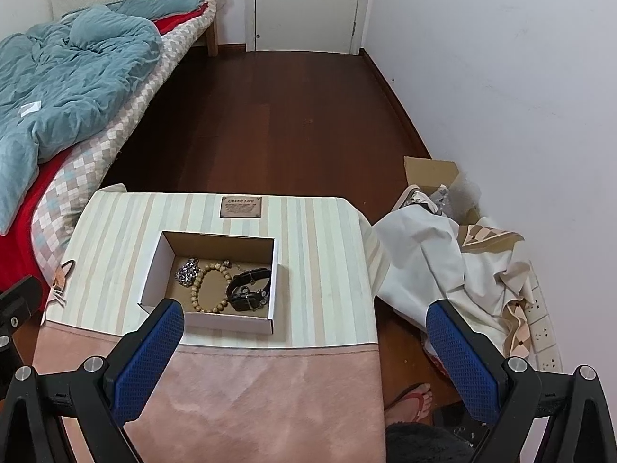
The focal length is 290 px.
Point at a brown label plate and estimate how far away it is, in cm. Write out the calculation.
Location: (236, 206)
Edges: (221, 207), (261, 207)
Size in the image = 261 - 221 = 40 px
Physical size: about 7.5 cm
Distance = focal length * physical size / size in the image = 290 * 7.5 / 40 = 54.4 cm
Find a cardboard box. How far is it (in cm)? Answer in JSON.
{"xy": [176, 247], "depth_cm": 43.1}
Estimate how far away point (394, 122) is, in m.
1.57
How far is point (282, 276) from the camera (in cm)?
45.1
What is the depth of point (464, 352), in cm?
7.7
